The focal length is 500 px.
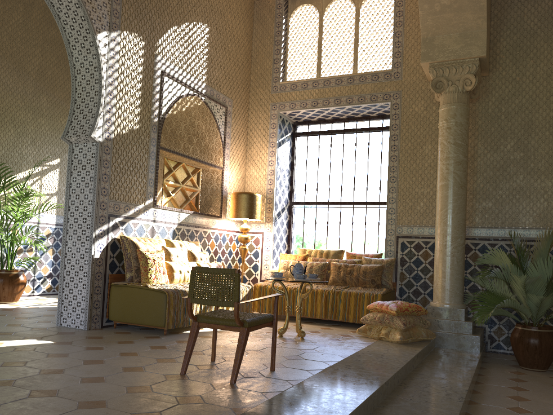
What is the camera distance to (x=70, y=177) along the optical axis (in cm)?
852

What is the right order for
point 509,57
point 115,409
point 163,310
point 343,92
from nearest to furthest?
point 115,409 < point 163,310 < point 509,57 < point 343,92

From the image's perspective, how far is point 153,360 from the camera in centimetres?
610

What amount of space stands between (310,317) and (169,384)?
5582 millimetres

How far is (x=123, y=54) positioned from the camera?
888 centimetres

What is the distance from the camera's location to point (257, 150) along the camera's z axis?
1279 cm

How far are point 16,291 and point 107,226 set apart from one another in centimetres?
427

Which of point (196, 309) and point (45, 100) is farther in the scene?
point (45, 100)

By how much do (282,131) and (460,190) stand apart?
491cm

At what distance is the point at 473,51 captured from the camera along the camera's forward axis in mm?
9703

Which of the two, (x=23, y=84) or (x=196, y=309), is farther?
(x=23, y=84)

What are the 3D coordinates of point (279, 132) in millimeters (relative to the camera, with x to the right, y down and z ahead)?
(64, -1875, 12674)

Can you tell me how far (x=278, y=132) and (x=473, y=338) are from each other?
664 centimetres

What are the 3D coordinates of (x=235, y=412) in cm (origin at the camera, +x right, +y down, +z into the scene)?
(-36, 177, 423)

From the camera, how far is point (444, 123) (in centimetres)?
1002

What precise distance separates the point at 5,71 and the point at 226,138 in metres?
5.71

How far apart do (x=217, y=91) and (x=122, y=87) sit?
123 inches

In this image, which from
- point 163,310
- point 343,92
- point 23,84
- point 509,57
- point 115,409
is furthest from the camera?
point 23,84

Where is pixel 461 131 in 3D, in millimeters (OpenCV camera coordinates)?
(3627, -1492, 9866)

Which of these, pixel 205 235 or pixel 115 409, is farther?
pixel 205 235

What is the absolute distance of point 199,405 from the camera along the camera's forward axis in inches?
173

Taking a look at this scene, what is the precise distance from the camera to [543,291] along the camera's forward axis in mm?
8184

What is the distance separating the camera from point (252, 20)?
1319 cm
